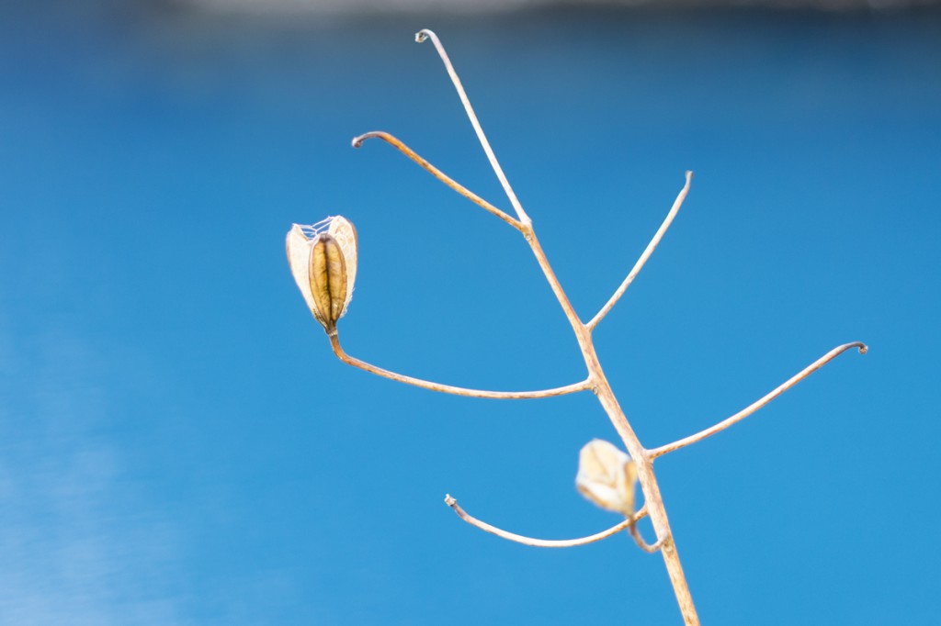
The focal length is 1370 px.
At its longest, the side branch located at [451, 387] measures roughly 7 centimeters.
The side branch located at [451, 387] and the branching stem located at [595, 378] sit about 4 centimeters from each other.
